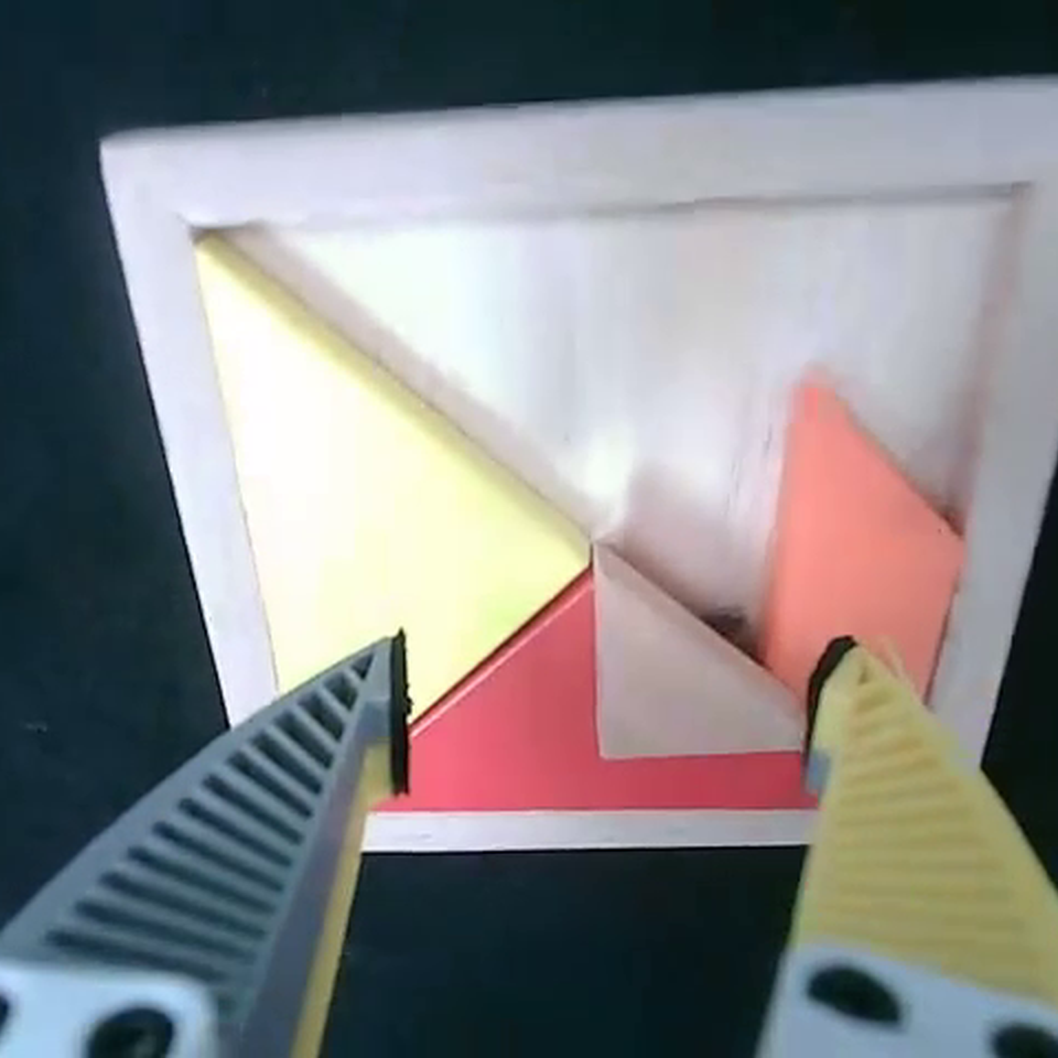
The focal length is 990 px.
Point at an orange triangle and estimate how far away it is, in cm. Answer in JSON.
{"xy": [858, 552], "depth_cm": 15.6}
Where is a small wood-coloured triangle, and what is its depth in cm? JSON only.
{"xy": [671, 673], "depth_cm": 16.6}
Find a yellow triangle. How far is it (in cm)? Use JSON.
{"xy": [362, 508], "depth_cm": 15.8}
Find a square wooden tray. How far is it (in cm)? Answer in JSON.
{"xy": [616, 150], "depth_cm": 13.3}
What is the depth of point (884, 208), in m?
0.137
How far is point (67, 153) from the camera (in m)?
0.134
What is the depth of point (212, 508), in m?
0.158
